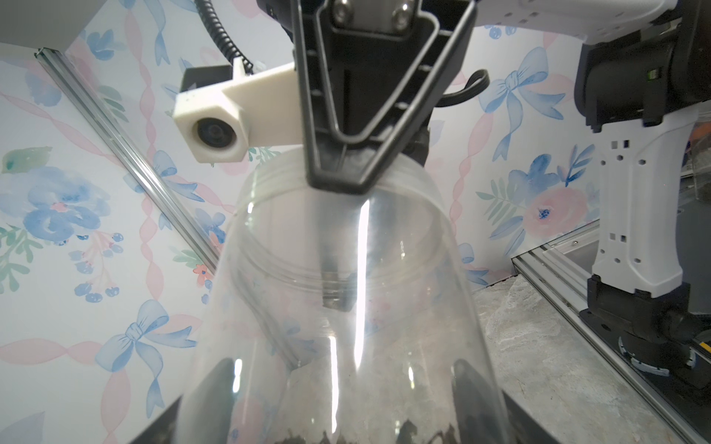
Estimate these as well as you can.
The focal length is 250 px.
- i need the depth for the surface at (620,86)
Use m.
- 0.26 metres
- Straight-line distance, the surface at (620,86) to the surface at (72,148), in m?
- 0.91 metres
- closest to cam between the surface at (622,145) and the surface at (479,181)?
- The surface at (622,145)
